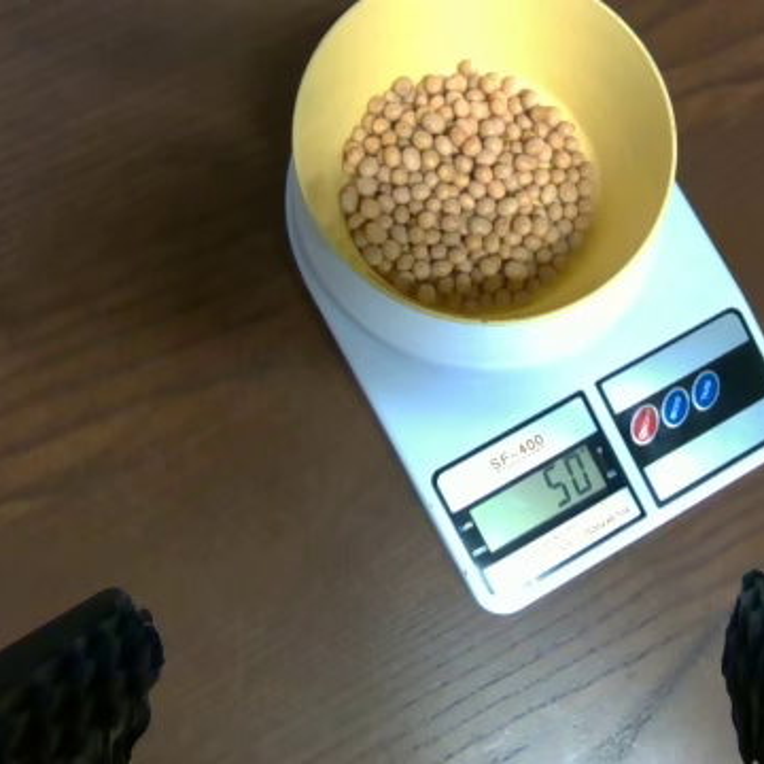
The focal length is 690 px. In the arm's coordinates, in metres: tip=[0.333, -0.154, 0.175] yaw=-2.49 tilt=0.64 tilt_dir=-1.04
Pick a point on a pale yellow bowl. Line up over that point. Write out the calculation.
Pale yellow bowl: at (557, 43)
Spot straight below the gripper: (399, 552)
Offset right in the picture ≈ 0.048 m
Offset up in the picture ≈ 0.176 m
Picture right, in the arm's axes = (cos(yaw), sin(yaw)) = (cos(-2.49), sin(-2.49)) = (-0.795, -0.606)
Picture up, in the arm's axes = (-sin(yaw), cos(yaw)) = (0.606, -0.795)
Move = offset right × picture right + offset up × picture up = 0.048 × (-0.795, -0.606) + 0.176 × (0.606, -0.795) = (0.068, -0.169) m
New position = tip + move = (0.333, -0.154) + (0.068, -0.169) = (0.401, -0.323) m
Length of the move = √(0.068² + (-0.169)²) = 0.182 m
Lined up before moving (within 0.02 m)? 0.182 ≥ 0.02, so no
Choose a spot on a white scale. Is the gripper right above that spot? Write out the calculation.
White scale: at (561, 453)
Spot straight below the gripper: (399, 552)
Offset right in the picture ≈ 0.060 m
Offset up in the picture ≈ 0.039 m
Picture right, in the arm's axes = (cos(yaw), sin(yaw)) = (cos(-2.49), sin(-2.49)) = (-0.795, -0.606)
Picture up, in the arm's axes = (-sin(yaw), cos(yaw)) = (0.606, -0.795)
Move = offset right × picture right + offset up × picture up = 0.060 × (-0.795, -0.606) + 0.039 × (0.606, -0.795) = (-0.024, -0.067) m
New position = tip + move = (0.333, -0.154) + (-0.024, -0.067) = (0.309, -0.221) m
Length of the move = √((-0.024)² + (-0.067)²) = 0.071 m
Lined up (within 0.02 m)? 0.071 ≥ 0.02, so no
